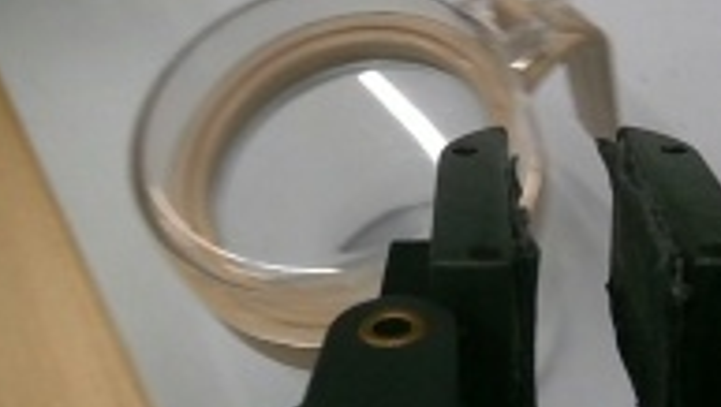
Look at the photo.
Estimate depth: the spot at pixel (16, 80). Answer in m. 0.339 meters
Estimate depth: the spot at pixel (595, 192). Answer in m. 0.247 meters
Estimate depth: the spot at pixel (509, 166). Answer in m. 0.096 meters
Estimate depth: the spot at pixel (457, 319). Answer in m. 0.076 meters
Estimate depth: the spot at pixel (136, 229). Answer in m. 0.290 meters
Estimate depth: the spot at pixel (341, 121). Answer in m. 0.288 meters
